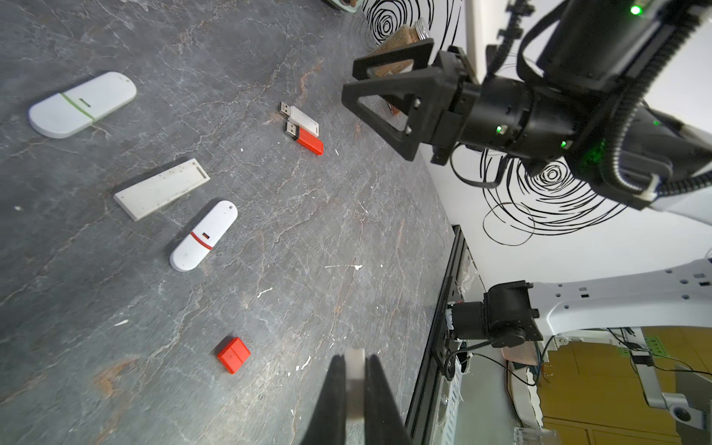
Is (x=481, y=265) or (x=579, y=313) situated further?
(x=481, y=265)

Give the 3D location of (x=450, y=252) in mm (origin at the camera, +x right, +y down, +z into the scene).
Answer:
(235, 62, 607)

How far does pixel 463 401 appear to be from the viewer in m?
0.455

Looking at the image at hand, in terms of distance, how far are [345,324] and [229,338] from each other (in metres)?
0.127

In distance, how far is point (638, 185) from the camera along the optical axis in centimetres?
20.1

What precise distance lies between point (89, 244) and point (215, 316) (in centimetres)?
8.2

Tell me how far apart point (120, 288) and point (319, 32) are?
0.407m

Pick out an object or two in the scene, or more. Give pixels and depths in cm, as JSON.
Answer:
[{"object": "small white cap", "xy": [355, 385], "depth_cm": 7.9}]

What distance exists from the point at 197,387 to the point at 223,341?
2.8 cm

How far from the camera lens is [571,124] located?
209 mm

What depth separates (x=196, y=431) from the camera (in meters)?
0.157

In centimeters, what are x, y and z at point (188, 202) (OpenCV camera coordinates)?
(-12.3, -1.6, 18.5)

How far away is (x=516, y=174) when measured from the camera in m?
0.609

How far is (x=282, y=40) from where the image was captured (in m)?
0.315

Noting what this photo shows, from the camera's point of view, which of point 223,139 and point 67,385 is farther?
point 223,139

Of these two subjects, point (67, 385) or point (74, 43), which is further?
point (74, 43)

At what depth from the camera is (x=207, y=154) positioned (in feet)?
0.674

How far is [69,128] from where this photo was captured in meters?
0.140
